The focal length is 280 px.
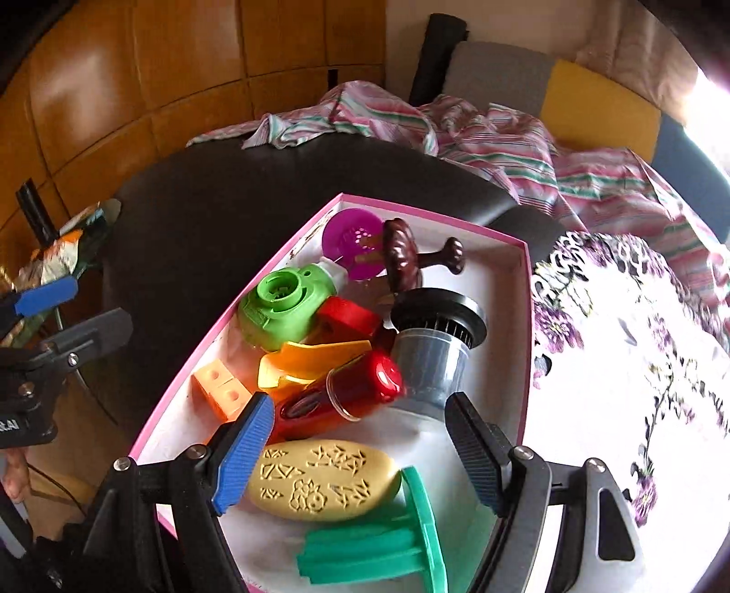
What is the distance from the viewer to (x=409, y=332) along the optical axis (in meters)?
0.141

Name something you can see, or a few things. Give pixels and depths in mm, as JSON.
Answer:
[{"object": "grey-and-black cylinder", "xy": [434, 347], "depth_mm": 133}, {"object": "pink-rimmed box", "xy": [525, 319], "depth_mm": 168}, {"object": "red block", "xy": [347, 315], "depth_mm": 161}, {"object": "yellow scoop", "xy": [310, 361], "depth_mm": 152}]

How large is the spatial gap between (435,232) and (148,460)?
0.938 feet

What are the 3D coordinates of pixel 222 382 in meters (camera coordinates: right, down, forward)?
(-0.079, 0.037, 0.146)

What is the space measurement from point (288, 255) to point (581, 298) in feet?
0.933

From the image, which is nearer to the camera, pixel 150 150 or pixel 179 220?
pixel 179 220

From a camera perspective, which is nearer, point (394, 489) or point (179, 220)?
point (394, 489)

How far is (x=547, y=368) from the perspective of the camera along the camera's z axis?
0.175 m

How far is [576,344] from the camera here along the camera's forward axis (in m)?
0.187

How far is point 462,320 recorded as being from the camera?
137mm

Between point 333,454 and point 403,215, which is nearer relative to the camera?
point 333,454

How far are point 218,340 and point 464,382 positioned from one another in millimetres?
161

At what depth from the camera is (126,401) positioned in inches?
6.36

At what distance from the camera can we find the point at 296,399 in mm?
131

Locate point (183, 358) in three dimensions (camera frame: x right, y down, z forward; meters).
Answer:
(-0.138, 0.031, 0.189)

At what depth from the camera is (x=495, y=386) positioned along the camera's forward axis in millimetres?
163

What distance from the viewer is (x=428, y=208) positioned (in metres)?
0.310

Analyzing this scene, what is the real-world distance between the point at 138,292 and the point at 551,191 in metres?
0.677
